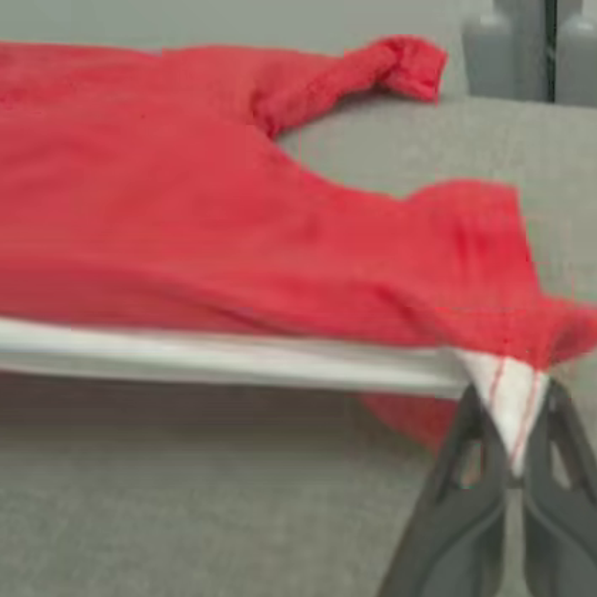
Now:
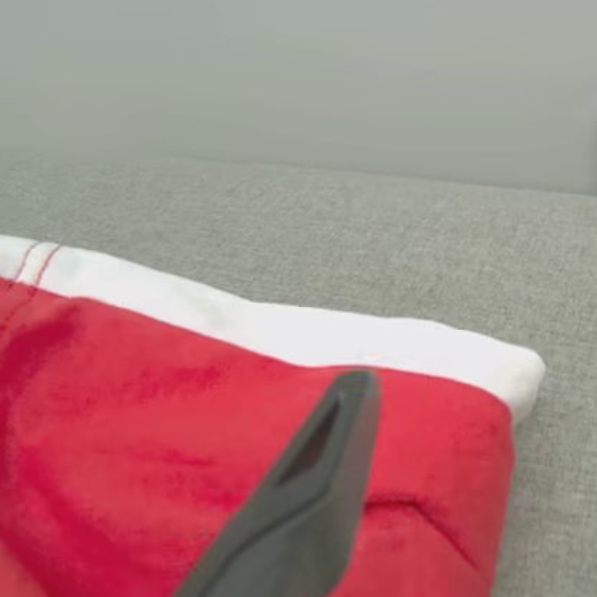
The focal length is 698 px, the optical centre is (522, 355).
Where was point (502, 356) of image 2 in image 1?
moved
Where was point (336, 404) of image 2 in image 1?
on the gripper
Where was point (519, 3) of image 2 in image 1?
out of view
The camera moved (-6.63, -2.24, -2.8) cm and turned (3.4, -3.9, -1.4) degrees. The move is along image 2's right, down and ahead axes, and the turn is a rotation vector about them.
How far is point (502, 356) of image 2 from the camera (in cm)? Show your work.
Match in image 1: it moved, so can't triangulate
Depth by eye ≈ 18.3 cm
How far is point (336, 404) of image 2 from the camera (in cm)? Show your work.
Match in image 1: it moves with the camera, so can't triangulate
Depth by eye ≈ 9.5 cm
